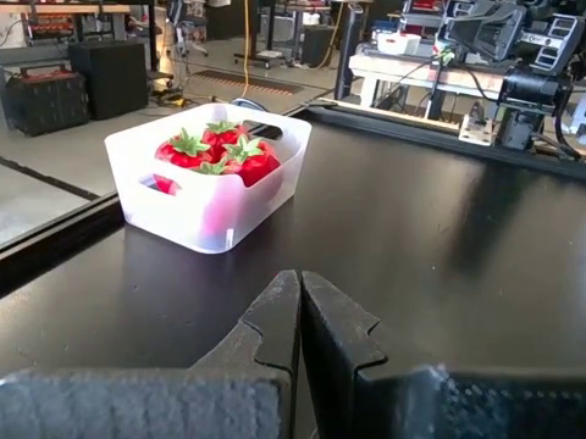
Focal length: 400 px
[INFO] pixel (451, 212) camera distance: 47.2cm
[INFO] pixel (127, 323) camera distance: 26.3cm
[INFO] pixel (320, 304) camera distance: 8.3cm
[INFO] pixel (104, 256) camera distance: 32.4cm
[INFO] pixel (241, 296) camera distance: 30.2cm
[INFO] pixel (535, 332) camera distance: 30.9cm
